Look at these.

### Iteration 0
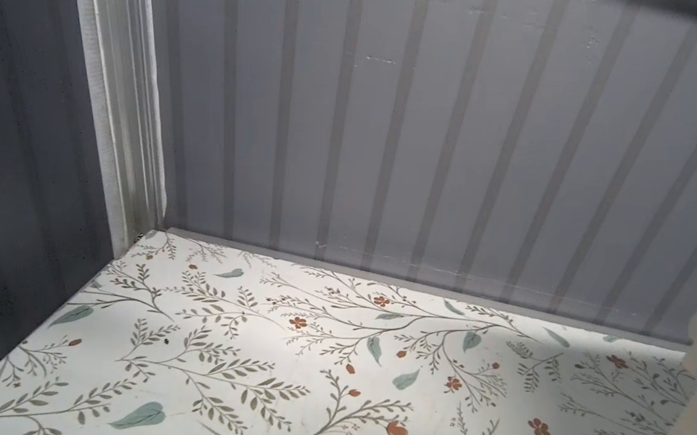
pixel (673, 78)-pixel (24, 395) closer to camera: Pixel (24, 395).
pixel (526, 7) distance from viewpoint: 38 centimeters.
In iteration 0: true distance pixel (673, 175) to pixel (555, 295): 16 centimeters.

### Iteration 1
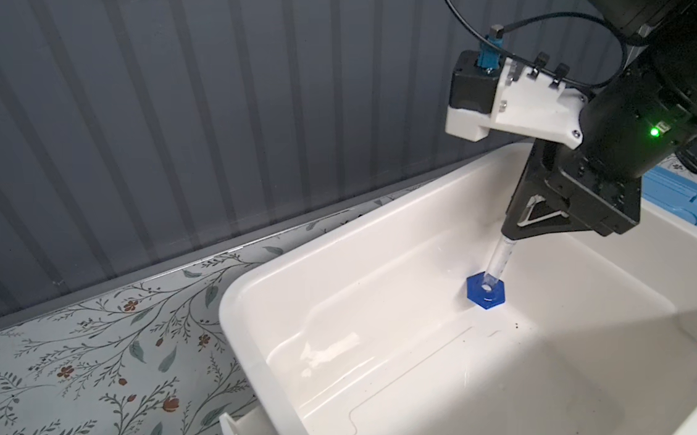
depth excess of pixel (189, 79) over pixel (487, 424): 11 centimeters.
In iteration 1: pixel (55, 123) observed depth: 44 centimeters.
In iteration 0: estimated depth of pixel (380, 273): 50 centimeters.

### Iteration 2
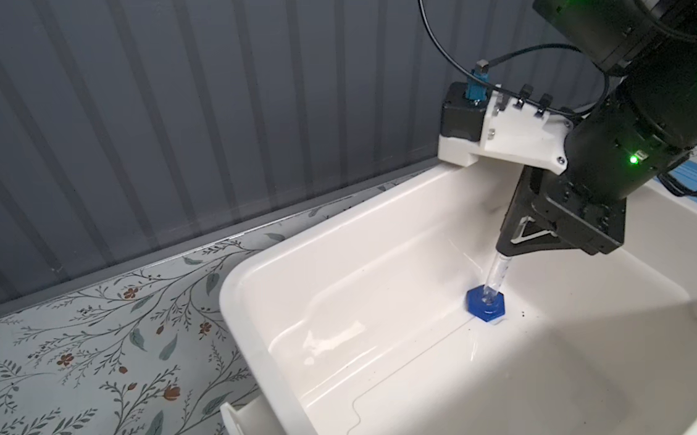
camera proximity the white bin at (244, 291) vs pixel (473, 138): The white bin at (244, 291).
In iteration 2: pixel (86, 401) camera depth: 39 centimeters.
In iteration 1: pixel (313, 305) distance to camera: 32 centimeters.

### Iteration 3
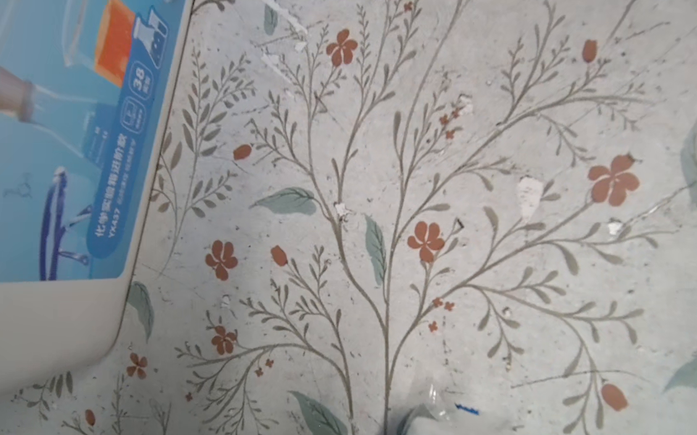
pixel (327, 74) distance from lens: 20 centimeters.
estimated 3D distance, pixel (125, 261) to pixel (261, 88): 10 centimeters.
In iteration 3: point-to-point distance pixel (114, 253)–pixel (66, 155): 5 centimeters.
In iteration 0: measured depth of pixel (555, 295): 48 centimeters.
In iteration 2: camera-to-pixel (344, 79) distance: 56 centimeters.
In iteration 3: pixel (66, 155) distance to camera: 15 centimeters.
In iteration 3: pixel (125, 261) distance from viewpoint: 19 centimeters.
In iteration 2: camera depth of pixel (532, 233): 36 centimeters.
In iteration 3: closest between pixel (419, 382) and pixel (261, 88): Pixel (419, 382).
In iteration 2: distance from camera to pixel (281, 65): 51 centimeters.
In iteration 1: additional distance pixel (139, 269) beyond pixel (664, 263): 24 centimeters.
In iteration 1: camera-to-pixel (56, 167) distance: 46 centimeters.
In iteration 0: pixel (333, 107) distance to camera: 43 centimeters.
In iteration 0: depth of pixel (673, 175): 41 centimeters.
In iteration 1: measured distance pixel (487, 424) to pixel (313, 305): 20 centimeters.
